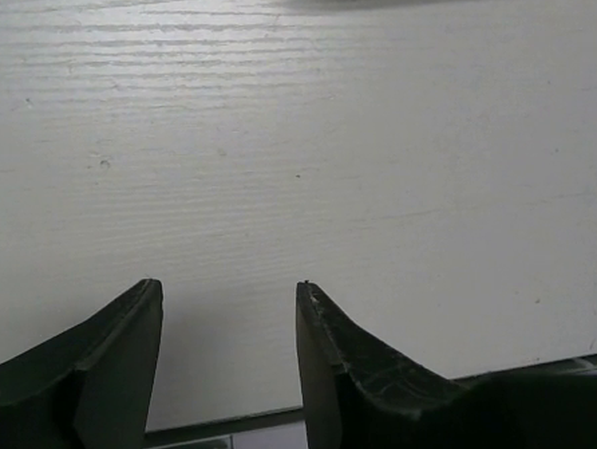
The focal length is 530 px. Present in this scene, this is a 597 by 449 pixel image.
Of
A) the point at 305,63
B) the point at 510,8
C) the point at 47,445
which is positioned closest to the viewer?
the point at 47,445

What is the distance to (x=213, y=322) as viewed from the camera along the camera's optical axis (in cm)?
25.4

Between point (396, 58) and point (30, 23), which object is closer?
point (30, 23)

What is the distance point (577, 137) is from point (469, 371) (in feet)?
0.45

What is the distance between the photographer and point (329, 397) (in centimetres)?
8.9

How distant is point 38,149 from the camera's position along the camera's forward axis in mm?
225

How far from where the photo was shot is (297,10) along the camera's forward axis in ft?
0.82

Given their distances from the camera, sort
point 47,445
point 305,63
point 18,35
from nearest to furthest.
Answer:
point 47,445
point 18,35
point 305,63

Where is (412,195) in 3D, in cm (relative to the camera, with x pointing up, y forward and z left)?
(1.5, 27.4, -5.7)

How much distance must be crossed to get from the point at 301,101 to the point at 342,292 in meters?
0.10

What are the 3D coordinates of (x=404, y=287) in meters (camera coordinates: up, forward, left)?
(-0.033, 0.279, -0.055)

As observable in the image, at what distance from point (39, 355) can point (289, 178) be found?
0.18 m

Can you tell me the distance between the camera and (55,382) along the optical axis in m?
0.07

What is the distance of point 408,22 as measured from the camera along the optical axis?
0.865ft

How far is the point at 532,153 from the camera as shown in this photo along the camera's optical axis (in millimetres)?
289

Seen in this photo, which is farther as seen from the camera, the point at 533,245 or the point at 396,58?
the point at 533,245

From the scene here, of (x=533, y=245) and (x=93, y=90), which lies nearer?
(x=93, y=90)

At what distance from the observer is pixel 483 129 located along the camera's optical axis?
28.1 cm

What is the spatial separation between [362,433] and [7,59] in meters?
0.23

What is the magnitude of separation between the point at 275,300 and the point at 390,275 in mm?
61

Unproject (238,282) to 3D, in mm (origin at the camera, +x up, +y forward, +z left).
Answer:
(-28, 255, 29)

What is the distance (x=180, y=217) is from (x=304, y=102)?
81mm

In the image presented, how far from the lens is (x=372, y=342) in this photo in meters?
0.10
